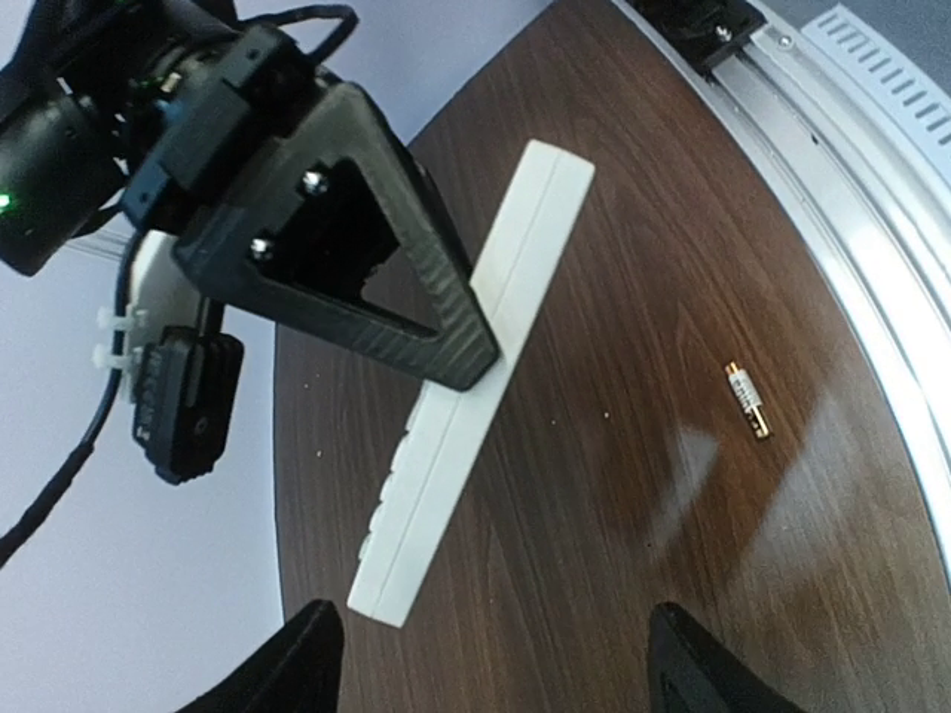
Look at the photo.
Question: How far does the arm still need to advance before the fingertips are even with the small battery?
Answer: 16 centimeters forward.

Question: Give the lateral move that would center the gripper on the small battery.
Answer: Roughly 14 centimeters right for the small battery.

